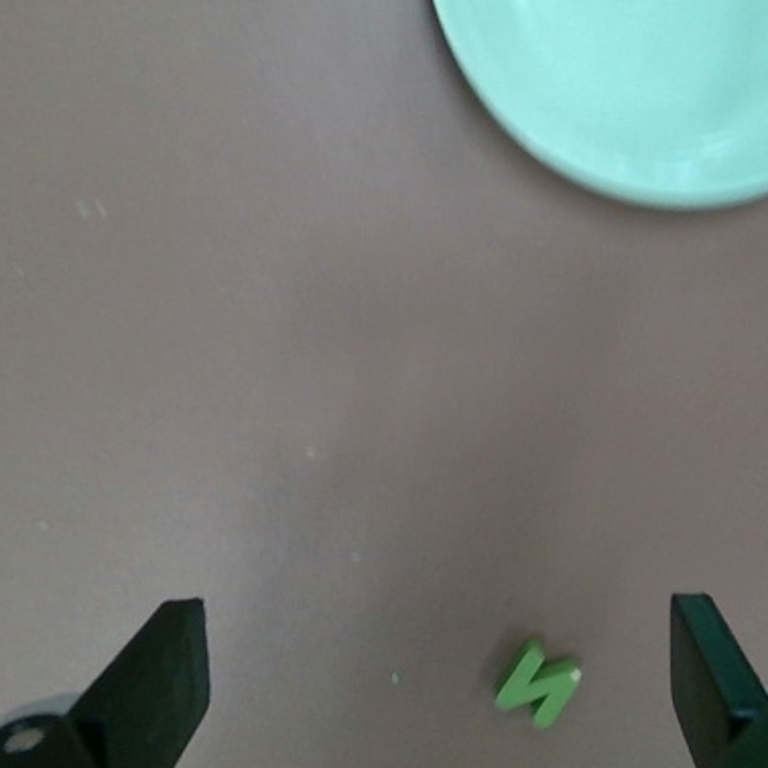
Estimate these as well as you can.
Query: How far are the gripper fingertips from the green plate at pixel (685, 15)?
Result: Straight-line range from the fingertips to the green plate at pixel (685, 15): 247mm.
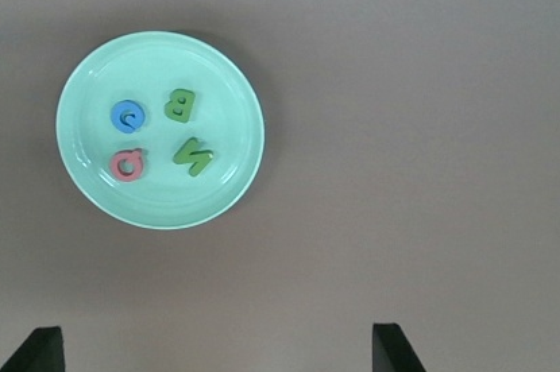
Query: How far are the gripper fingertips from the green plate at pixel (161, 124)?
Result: Straight-line range from the fingertips to the green plate at pixel (161, 124): 370mm.
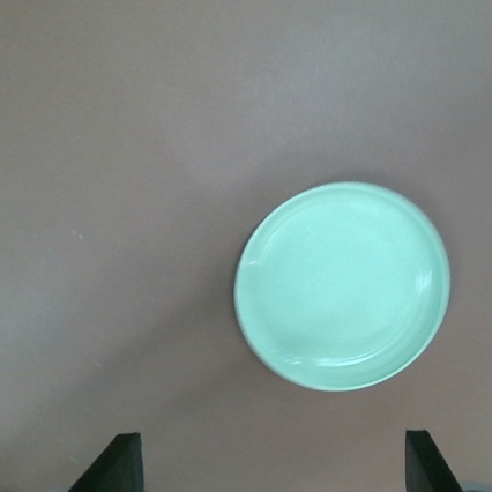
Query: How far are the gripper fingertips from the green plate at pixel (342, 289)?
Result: Straight-line range from the fingertips to the green plate at pixel (342, 289): 278mm.
